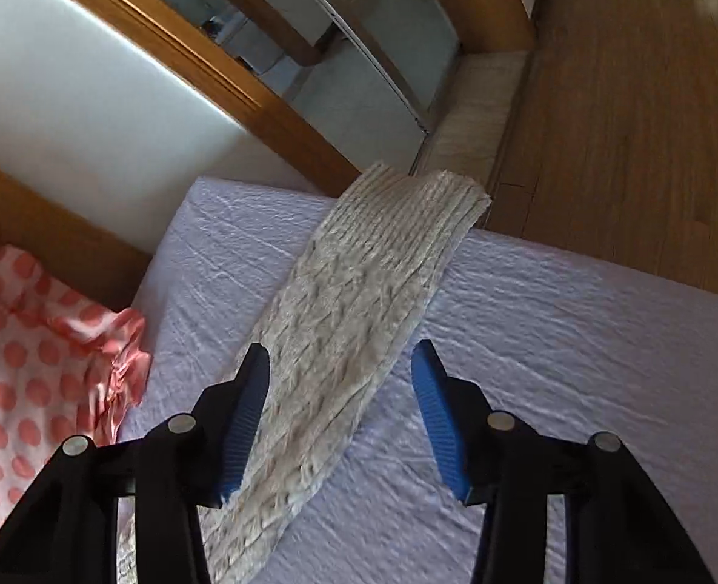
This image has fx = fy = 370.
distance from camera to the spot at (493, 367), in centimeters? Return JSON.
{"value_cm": 12.9}
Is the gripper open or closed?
Open
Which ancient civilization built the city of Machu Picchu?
The Inca civilization
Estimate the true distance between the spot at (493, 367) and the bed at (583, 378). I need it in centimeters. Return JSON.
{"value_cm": 3.4}
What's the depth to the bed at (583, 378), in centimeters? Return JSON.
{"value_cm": 10.8}
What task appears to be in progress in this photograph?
Handling or folding a knitted item
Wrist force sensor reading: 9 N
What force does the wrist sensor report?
The wrist sensor reports a force of 9 N.
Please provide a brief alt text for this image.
Robotic gripper above cable-knit fabric on lavender bedding
